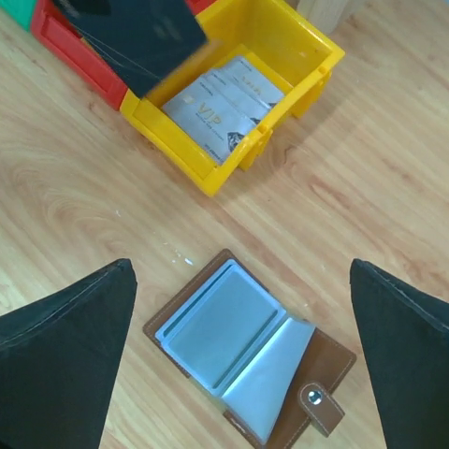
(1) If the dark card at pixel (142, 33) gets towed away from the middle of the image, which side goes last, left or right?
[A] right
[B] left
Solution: A
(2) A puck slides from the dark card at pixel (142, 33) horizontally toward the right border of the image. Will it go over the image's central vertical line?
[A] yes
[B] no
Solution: A
